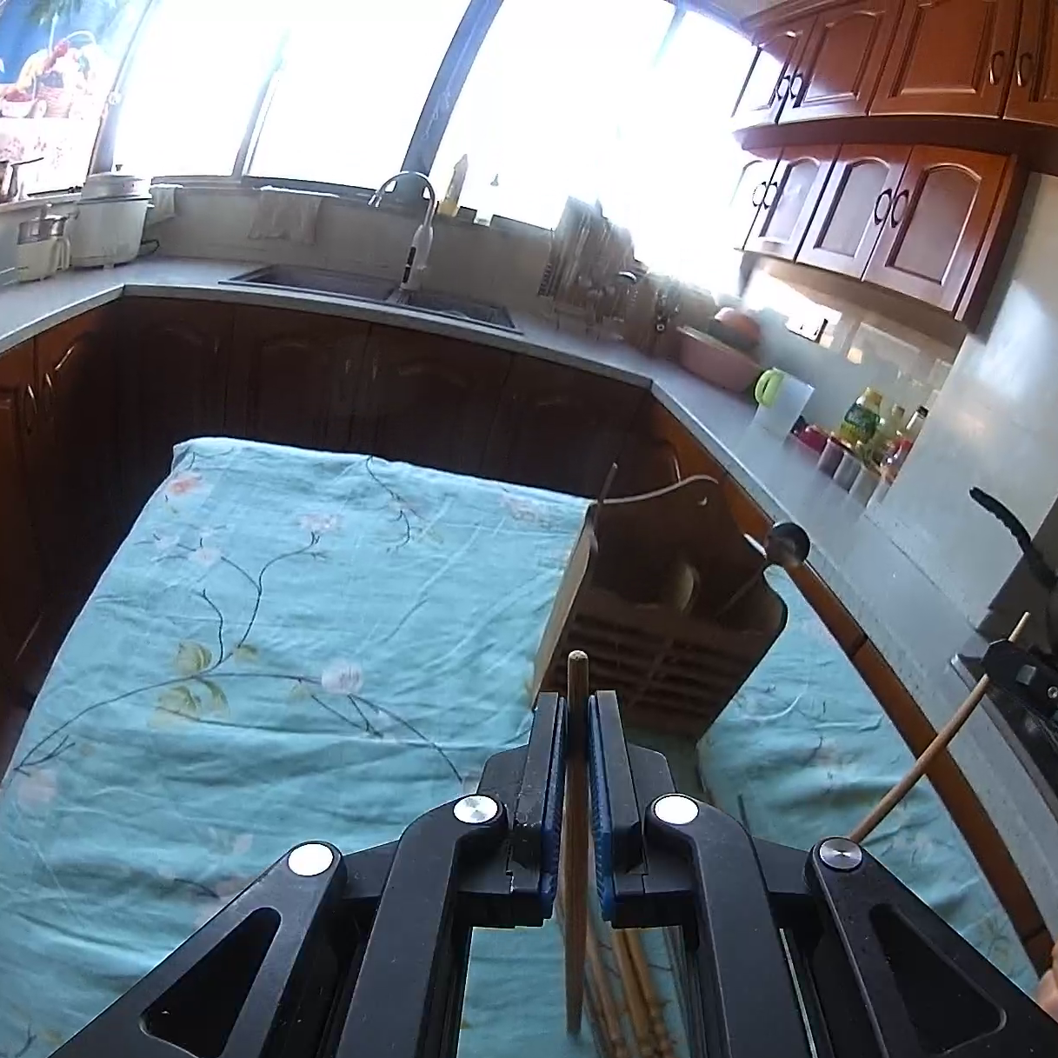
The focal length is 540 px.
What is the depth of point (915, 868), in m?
0.344
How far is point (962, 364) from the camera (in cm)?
77.0
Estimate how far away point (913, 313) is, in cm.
93.8
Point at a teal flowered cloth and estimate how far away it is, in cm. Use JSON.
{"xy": [303, 645], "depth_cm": 35.1}
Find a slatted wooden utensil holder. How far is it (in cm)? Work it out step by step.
Location: (656, 562)
Edge pixels: (630, 725), (715, 481)
Span in pixels = √((715 − 630)² + (725 − 481)²) = 258 px
Physical span ≈ 18.8 cm
Distance from the camera = focal length × physical span / span in pixels = 540 × 18.8 / 258 = 39.3 cm
